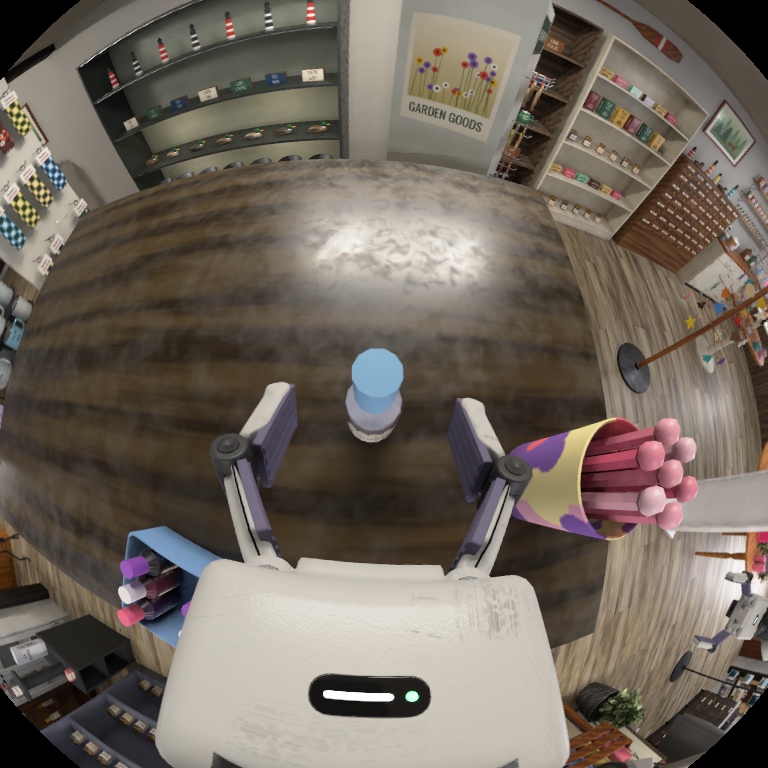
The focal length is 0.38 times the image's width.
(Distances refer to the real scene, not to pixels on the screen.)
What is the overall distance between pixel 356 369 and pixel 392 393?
0.083 feet

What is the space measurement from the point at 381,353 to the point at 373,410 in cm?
4.6

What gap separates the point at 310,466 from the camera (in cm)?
31.5

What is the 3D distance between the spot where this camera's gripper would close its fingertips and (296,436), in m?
0.21

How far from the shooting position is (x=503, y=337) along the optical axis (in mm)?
379

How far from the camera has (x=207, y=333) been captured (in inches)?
13.92

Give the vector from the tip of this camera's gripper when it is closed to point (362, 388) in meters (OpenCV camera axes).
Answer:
(-0.008, -0.015, 0.033)

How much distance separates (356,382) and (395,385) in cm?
2.3

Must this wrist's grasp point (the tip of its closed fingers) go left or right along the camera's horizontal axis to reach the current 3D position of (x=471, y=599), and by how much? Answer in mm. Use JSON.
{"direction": "right", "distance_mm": 21}

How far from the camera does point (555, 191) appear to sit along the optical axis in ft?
7.04

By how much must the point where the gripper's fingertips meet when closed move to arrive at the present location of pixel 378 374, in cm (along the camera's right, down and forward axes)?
(0.1, -2.3, 3.6)

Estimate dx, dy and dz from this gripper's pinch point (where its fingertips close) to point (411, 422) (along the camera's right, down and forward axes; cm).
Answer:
(3.6, 2.7, 20.2)

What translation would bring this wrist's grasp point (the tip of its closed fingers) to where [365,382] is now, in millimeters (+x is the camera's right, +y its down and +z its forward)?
(-6, -18, 34)

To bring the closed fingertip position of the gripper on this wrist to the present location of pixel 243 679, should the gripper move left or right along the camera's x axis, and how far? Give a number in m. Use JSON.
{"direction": "left", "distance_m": 0.018}

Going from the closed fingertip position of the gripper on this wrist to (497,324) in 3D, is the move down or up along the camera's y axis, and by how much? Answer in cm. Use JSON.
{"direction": "up", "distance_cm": 10.0}

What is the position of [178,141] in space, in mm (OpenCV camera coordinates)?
(-1897, -2238, 1578)

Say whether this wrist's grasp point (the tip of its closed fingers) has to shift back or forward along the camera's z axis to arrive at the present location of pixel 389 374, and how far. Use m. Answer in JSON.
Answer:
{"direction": "forward", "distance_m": 0.037}

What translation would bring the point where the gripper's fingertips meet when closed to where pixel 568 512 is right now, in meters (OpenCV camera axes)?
(0.152, 0.086, 0.053)

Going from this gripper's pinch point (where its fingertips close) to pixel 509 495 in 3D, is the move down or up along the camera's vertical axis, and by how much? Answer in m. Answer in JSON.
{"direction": "down", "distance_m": 0.023}

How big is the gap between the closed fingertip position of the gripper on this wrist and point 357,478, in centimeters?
20.1
